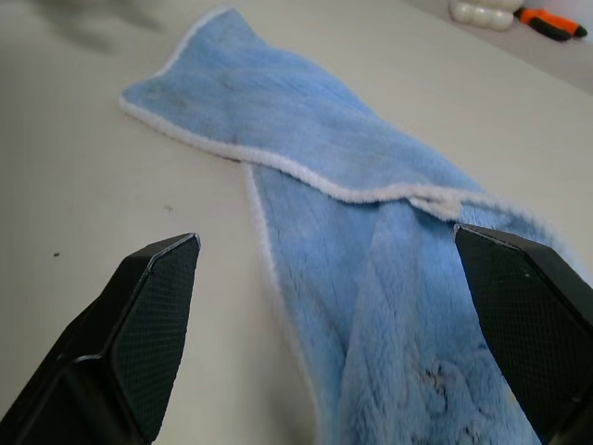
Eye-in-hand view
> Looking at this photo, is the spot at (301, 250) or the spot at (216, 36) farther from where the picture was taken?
the spot at (216, 36)
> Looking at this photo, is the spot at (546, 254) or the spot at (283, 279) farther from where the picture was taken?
the spot at (283, 279)
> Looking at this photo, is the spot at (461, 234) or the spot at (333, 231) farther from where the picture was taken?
the spot at (333, 231)
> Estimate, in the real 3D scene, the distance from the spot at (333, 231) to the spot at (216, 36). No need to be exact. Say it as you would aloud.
two hundred sixty-three millimetres
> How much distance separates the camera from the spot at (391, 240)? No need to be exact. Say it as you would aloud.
one hundred ninety-seven millimetres
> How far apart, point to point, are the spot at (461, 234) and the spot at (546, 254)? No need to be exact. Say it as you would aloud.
twenty-six millimetres
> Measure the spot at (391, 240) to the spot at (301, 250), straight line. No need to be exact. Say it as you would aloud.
forty-nine millimetres
